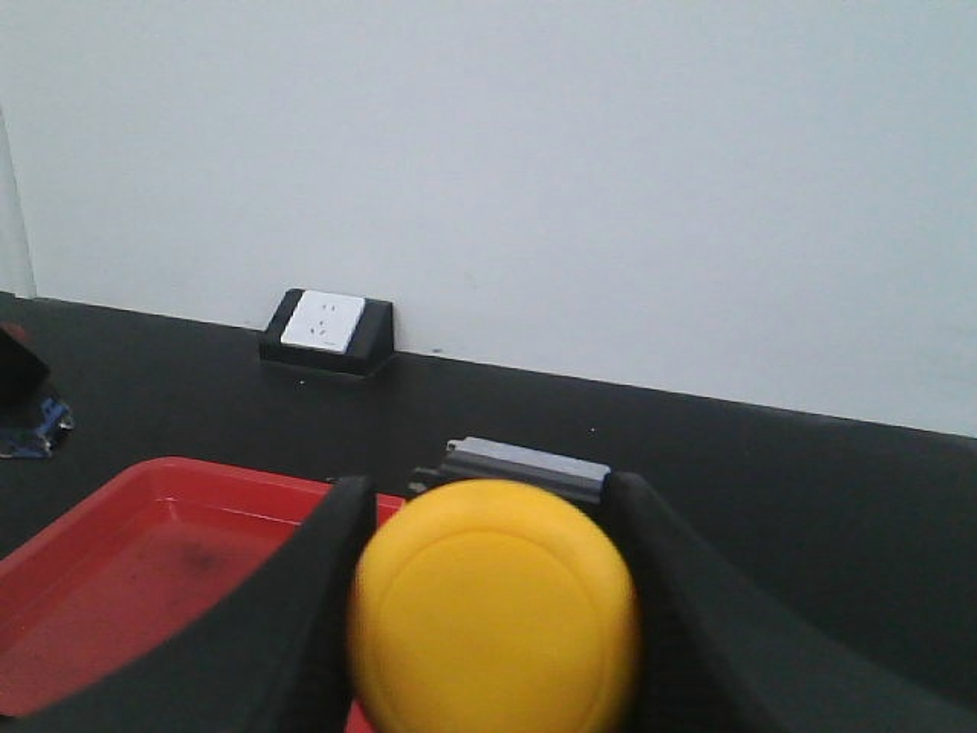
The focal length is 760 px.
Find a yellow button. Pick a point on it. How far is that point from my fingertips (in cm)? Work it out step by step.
Where the fingertips would meet: pixel (487, 530), depth ≈ 12.0 cm
Yellow button: pixel (493, 620), depth ≈ 9.4 cm
Forward = object depth − fingertip depth = 9.4 − 12.0 = -2.6 cm
Right of the fingertips ≈ 0.1 cm
Down from the fingertips ≈ 0.5 cm
Distance = √(forward² + right² + down²) = √((-2.6)² + 0.1² + 0.5²) = 2.6 cm
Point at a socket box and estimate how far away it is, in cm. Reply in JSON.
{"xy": [324, 321], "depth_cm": 94.7}
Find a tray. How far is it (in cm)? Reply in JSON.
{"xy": [139, 481], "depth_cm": 64.5}
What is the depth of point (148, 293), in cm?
107.5
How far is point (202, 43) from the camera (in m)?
0.911
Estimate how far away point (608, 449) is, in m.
0.778
